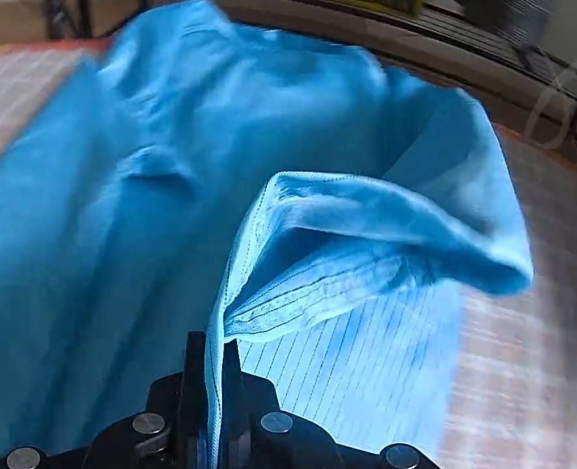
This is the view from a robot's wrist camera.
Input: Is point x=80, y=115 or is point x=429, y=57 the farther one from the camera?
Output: It would be point x=429, y=57.
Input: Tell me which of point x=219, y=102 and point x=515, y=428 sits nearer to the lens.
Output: Point x=515, y=428 is in front.
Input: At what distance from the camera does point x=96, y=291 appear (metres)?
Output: It's about 0.208 metres away.
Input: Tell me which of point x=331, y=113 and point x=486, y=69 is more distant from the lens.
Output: Farther: point x=486, y=69
